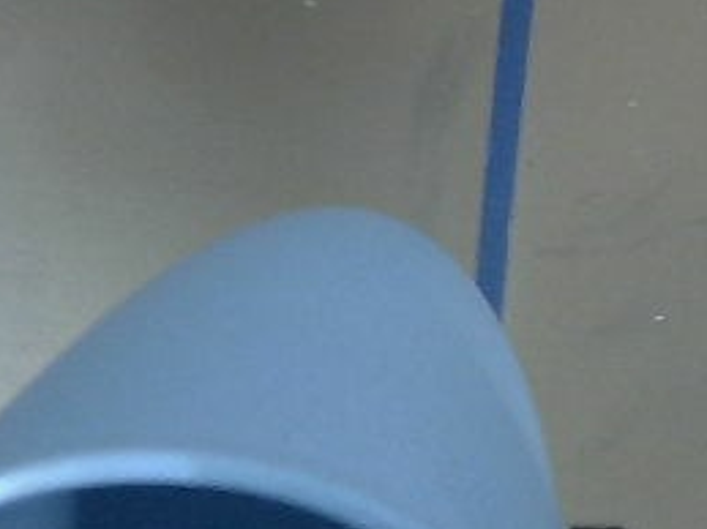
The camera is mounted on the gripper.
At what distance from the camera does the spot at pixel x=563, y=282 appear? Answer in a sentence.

The camera's distance to the spot at pixel x=563, y=282 comes out to 0.405m.

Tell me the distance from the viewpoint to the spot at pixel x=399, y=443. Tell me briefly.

The depth at the spot at pixel x=399, y=443 is 0.135m.

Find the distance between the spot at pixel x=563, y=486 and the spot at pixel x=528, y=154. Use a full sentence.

The distance of the spot at pixel x=563, y=486 from the spot at pixel x=528, y=154 is about 0.112m.

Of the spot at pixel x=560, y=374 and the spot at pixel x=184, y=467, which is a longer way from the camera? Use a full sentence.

Between the spot at pixel x=560, y=374 and the spot at pixel x=184, y=467, the one lying at greater depth is the spot at pixel x=560, y=374.

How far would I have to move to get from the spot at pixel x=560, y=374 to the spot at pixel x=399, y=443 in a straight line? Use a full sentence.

The distance separating the spot at pixel x=560, y=374 and the spot at pixel x=399, y=443 is roughly 0.285m.

